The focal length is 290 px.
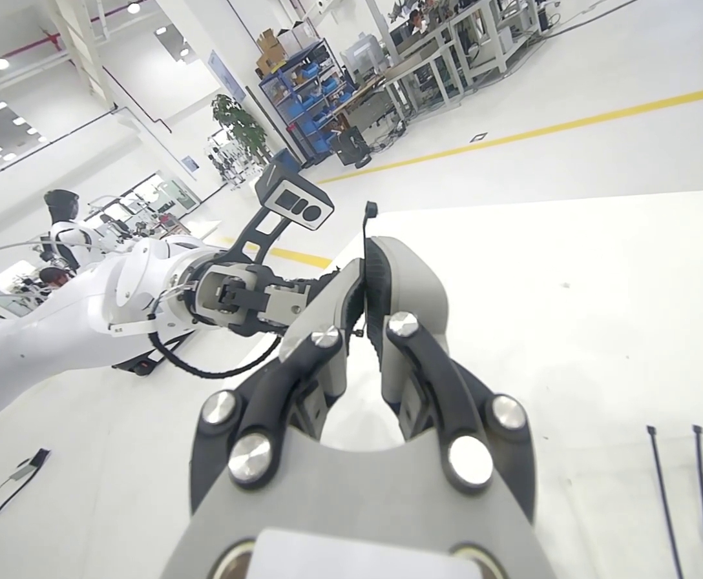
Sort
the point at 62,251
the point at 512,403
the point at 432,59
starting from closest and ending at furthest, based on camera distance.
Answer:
the point at 512,403
the point at 62,251
the point at 432,59

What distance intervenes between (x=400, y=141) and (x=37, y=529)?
4.366m

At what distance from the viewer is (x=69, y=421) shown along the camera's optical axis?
288.1 cm

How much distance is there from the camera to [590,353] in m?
0.295

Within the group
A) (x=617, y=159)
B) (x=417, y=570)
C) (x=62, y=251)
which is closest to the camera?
(x=417, y=570)

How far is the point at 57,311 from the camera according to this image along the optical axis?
1.057 feet

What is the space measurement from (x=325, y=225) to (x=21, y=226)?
6.260 meters

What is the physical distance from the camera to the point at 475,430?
0.065 meters

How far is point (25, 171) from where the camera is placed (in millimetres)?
5220

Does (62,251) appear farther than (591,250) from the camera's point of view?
Yes

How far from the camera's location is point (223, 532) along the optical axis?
5.7 cm

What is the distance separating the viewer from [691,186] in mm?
1034

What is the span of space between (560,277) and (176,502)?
1897 millimetres

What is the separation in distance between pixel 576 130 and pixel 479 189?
0.679 m

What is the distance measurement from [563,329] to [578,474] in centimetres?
14.1

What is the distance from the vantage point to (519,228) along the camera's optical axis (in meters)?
0.459

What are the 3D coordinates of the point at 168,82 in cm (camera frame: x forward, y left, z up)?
(556.7, 372.3, 425.5)

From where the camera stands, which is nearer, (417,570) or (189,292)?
(417,570)

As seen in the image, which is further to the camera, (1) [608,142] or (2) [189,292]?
(1) [608,142]

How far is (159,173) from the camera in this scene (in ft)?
19.618

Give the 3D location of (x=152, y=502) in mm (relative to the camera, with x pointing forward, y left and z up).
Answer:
(1623, 982, -1039)

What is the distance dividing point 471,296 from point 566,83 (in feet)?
9.250

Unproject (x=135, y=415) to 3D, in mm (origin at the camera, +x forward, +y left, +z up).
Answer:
(2329, 1585, -899)
